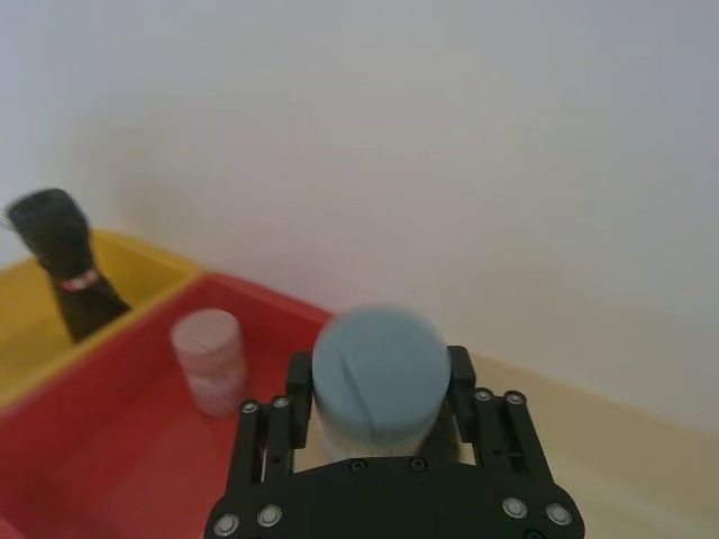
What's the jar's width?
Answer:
around 5.0 cm
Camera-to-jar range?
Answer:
around 15.9 cm
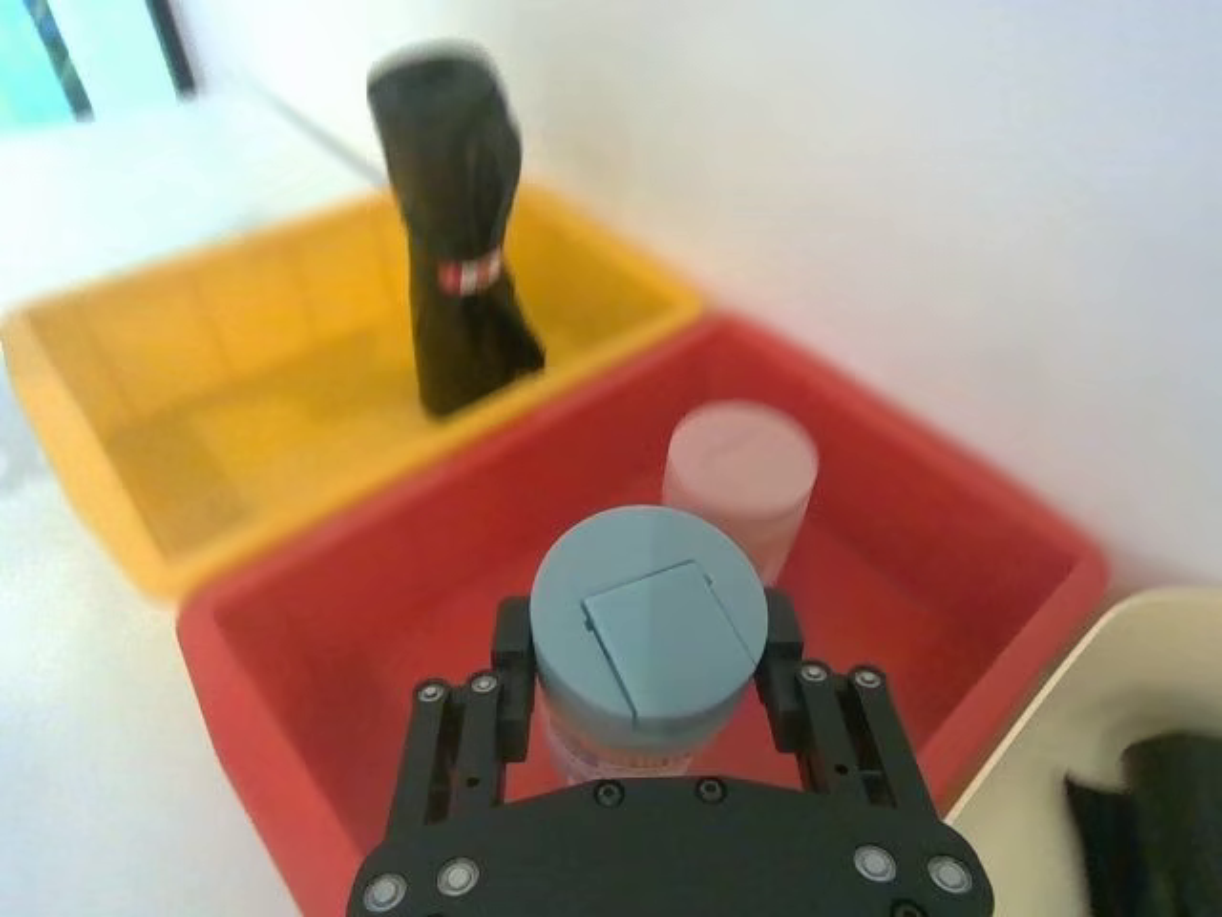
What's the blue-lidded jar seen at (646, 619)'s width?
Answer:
around 4.8 cm
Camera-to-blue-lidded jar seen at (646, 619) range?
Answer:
around 15.5 cm
